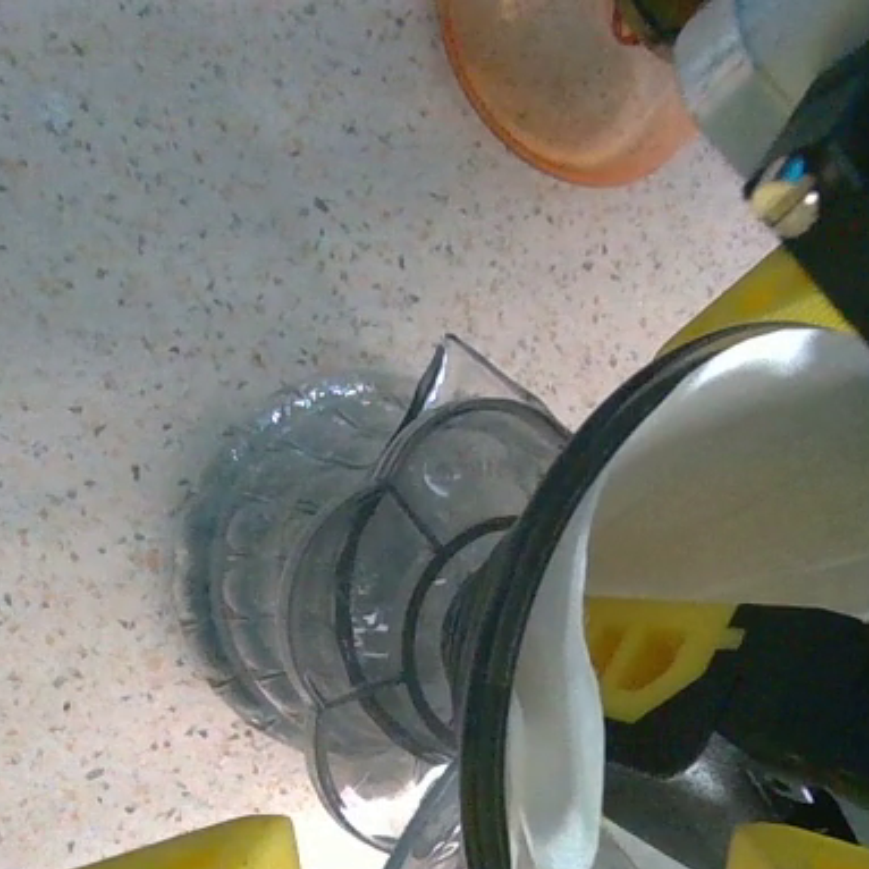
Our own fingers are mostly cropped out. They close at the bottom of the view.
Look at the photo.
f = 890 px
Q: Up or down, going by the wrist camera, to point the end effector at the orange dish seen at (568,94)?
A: up
